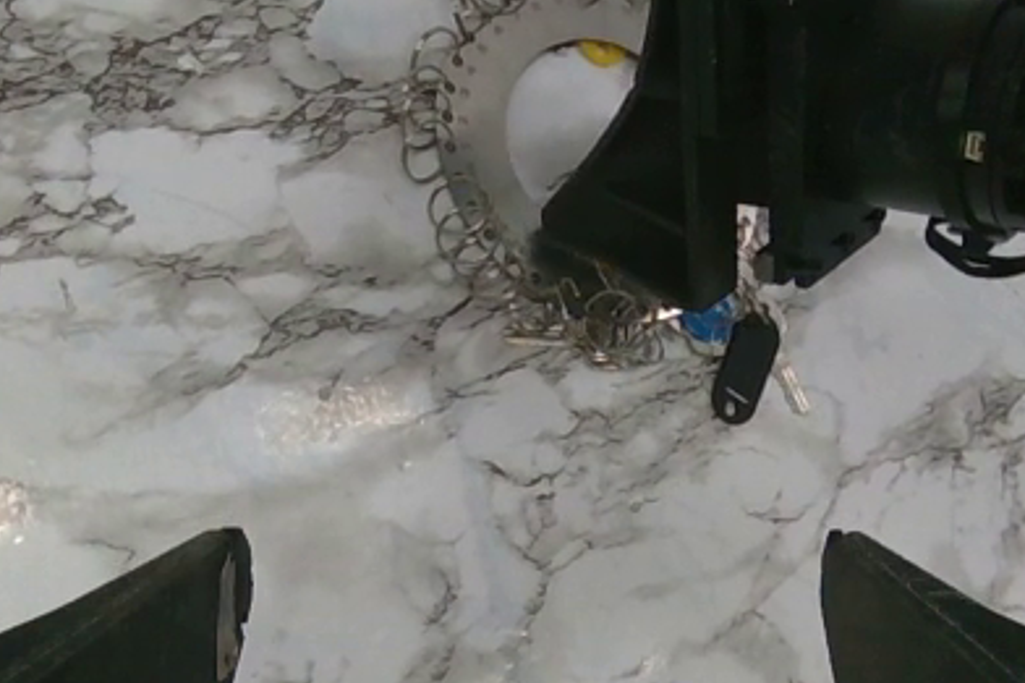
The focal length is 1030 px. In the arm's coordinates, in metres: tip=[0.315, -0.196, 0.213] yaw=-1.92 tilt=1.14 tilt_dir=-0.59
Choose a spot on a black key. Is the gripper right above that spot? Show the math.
Black key: pixel (743, 370)
Going straight down, the gripper lands at: (267, 598)
Gap right in the image: about 0.179 m
Gap up in the image: about 0.093 m
Image right, in the arm's axes = (cos(yaw), sin(yaw)) = (cos(-1.92), sin(-1.92)) = (-0.342, -0.940)
Image up, in the arm's axes = (-sin(yaw), cos(yaw)) = (0.940, -0.342)
Move = gap right * image right + gap up * image up = 0.179 * (-0.342, -0.940) + 0.093 * (0.940, -0.342) = (0.026, -0.200) m
New position = tip + move = (0.315, -0.196) + (0.026, -0.200) = (0.341, -0.396) m
Distance to move = sqrt(0.026^2 + (-0.200)^2) = 0.202 m
Lined up (within 0.02 m)? 0.202 >= 0.02, so no
